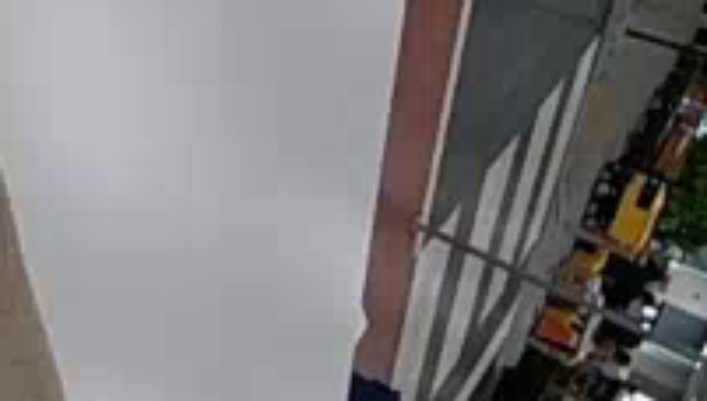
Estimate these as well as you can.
The image puts the spot at pixel column 420, row 8 at a depth of 2.91 metres.
Depth-wise, of the spot at pixel column 641, row 399 and the spot at pixel column 335, row 22, the nearer is the spot at pixel column 335, row 22.
Out of the spot at pixel column 346, row 160 and the spot at pixel column 698, row 156, closest to the camera is the spot at pixel column 346, row 160.
Measured from the camera, the spot at pixel column 455, row 286 is 5.18 metres away.
